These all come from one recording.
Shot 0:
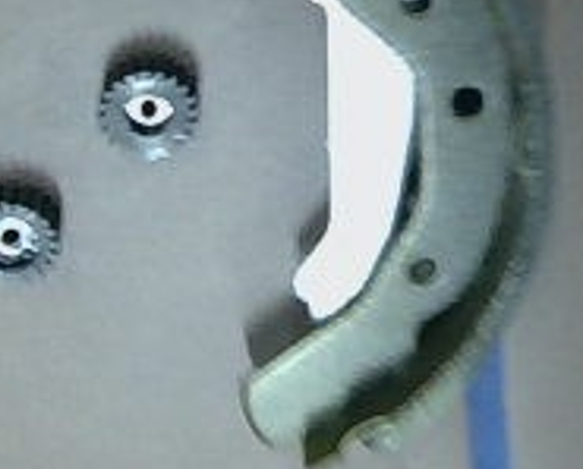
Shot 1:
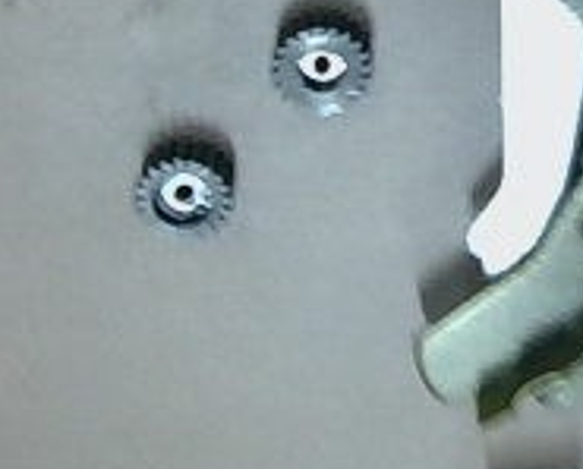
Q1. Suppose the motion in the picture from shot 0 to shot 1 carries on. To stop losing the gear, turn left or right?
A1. right

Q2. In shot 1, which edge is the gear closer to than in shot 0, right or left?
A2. right

